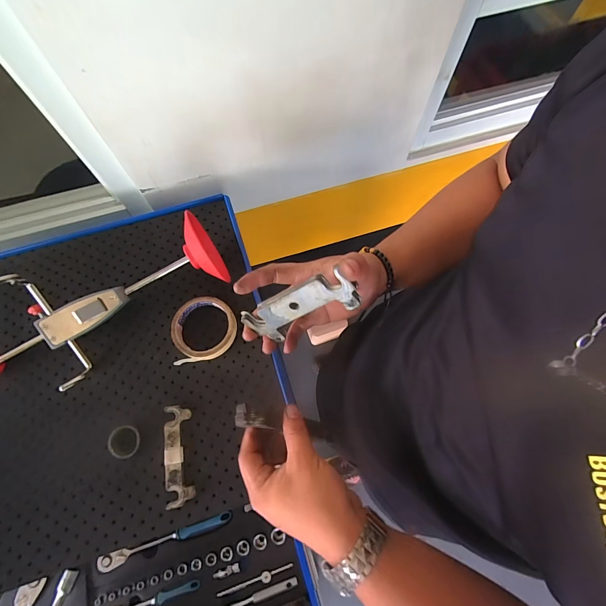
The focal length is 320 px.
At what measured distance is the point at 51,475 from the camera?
0.422 metres

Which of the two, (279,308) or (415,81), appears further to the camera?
(415,81)

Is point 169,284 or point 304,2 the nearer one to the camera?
point 304,2

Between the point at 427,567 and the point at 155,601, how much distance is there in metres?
0.384

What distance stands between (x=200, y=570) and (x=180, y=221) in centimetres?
51.9

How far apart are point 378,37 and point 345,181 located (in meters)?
0.267

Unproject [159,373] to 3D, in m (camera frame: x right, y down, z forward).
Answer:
(-0.206, 0.101, 0.465)

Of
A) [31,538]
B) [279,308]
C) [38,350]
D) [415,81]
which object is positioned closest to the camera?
[279,308]

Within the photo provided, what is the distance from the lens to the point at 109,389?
17.91 inches

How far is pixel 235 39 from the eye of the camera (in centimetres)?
40.9

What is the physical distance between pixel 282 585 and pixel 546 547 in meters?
0.386

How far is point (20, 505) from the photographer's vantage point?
0.411m

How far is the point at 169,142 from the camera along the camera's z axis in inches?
19.72

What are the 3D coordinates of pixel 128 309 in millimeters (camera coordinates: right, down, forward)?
(-269, 10, 499)

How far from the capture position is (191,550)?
455 mm

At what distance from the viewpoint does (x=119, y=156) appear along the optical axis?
1.629 feet

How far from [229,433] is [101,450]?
16.8 cm

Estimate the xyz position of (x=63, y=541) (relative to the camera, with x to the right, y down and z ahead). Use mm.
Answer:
(-290, 290, 393)

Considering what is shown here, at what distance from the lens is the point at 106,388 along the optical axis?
45.5 centimetres

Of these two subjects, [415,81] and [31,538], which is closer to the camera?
[31,538]

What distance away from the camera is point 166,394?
0.453 m

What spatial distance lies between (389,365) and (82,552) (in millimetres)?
426

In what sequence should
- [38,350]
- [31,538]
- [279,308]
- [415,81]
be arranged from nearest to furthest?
[279,308] < [31,538] < [38,350] < [415,81]
